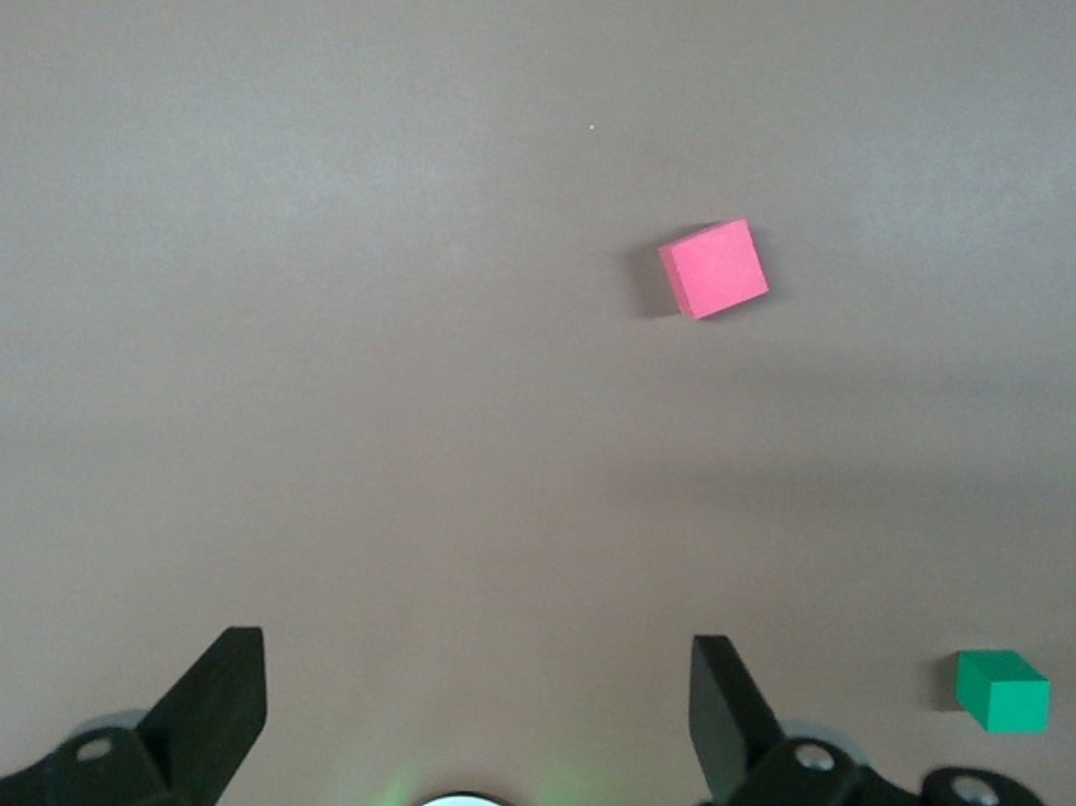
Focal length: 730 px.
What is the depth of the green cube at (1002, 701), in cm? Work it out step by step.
Physical span ~ 7.2 cm
Edge pixels: (1002, 649), (1002, 734)
Span in pixels = 734 - 649 = 85 px
Distance = focal length * physical span / span in pixels = 730 * 7.2 / 85 = 61.8 cm
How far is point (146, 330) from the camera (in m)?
0.637
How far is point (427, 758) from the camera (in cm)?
70.8
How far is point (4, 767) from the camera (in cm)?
73.1
